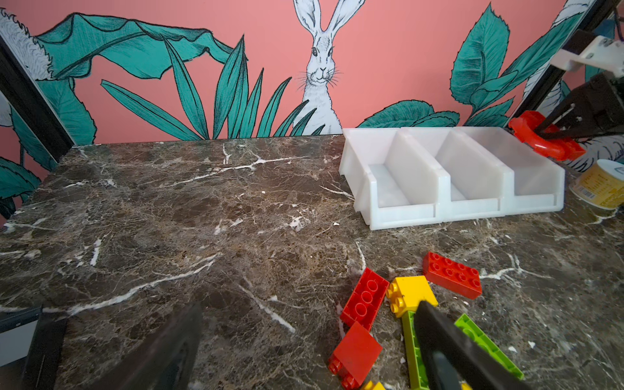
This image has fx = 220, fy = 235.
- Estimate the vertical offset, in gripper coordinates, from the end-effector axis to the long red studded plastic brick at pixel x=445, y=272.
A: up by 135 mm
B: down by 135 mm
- B
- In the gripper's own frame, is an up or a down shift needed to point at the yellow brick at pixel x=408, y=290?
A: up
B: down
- B
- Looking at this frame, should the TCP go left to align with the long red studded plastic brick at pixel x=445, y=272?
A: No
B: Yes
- A
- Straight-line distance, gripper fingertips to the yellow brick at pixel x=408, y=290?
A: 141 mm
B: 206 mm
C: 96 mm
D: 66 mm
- B
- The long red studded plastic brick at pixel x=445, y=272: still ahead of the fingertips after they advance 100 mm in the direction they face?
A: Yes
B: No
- A
